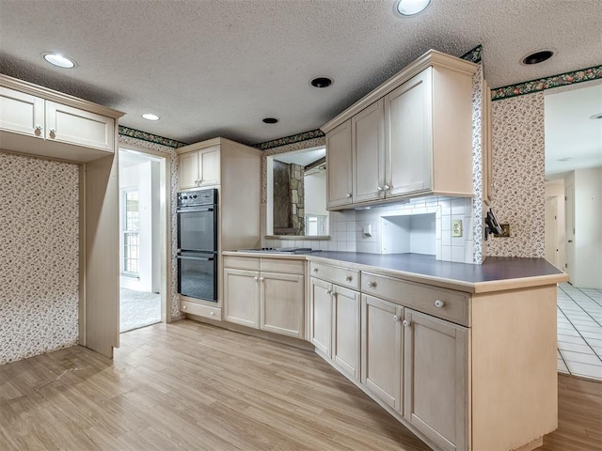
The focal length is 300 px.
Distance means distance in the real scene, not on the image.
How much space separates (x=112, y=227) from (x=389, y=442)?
2.66m

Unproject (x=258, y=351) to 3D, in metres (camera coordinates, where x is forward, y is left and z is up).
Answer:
(2.73, 0.40, -1.17)

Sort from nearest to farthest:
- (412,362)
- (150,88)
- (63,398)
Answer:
(412,362) → (63,398) → (150,88)

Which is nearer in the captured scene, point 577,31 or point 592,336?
point 577,31

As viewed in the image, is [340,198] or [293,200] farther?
[293,200]

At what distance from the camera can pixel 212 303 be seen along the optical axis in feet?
11.1

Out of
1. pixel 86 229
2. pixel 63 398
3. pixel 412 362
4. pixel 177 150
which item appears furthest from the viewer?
pixel 177 150

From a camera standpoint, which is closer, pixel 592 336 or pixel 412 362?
pixel 412 362

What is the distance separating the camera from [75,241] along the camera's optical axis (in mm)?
2896

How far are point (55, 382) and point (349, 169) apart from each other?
9.12 ft

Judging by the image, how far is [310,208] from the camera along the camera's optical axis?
4.10 m

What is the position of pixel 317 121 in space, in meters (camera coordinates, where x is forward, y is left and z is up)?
(3.12, -0.17, 1.10)

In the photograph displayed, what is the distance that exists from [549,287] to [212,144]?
3.20 metres

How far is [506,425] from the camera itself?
4.37 feet

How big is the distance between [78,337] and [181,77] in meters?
2.66

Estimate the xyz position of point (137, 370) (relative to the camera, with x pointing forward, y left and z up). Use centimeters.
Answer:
(235, 130, -116)

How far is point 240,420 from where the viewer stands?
1.73 meters

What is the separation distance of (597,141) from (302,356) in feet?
16.4

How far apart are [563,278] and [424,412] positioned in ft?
3.04

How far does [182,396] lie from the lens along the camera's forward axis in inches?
78.1

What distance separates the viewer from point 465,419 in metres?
1.24

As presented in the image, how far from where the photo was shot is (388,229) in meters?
2.70

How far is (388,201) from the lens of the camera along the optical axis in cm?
221
